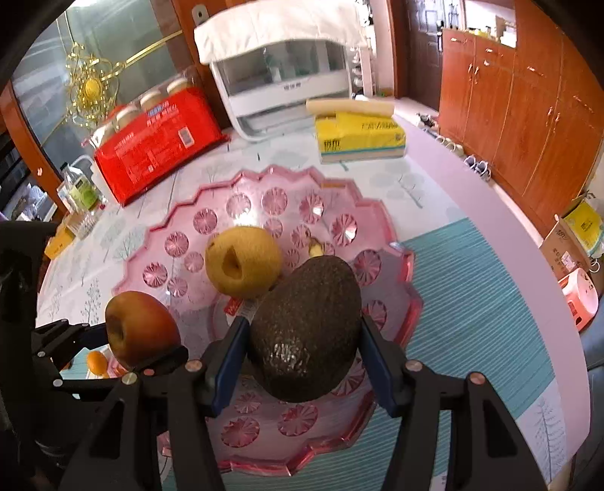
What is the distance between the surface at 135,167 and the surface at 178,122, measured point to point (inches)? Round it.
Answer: approx. 5 in
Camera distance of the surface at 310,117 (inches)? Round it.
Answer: approx. 16 in
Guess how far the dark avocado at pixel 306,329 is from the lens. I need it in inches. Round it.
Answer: approx. 4 in
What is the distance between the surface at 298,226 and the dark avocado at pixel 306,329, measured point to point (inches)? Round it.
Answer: approx. 6 in
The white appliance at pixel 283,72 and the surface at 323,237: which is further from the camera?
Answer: the white appliance at pixel 283,72
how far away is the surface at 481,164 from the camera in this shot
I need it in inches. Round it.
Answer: approx. 46 in
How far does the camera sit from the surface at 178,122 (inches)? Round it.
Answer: approx. 15 in
